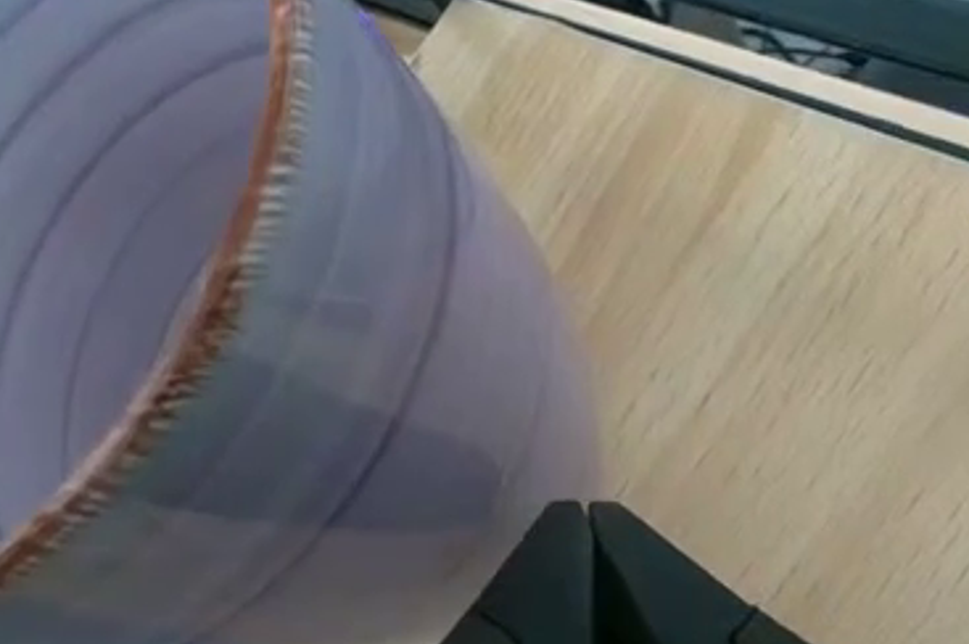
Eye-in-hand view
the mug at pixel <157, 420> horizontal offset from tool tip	left 41 millimetres
